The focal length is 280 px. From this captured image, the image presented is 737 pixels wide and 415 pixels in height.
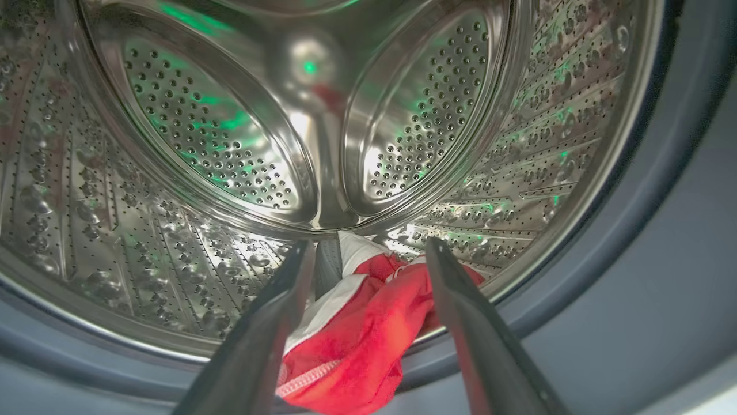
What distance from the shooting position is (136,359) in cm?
15.0

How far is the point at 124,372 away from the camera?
0.144m

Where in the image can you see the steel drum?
(201, 144)

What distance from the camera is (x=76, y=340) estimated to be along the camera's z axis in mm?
133

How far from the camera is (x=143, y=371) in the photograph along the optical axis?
0.493ft

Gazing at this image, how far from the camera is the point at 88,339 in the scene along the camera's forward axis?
0.137 metres
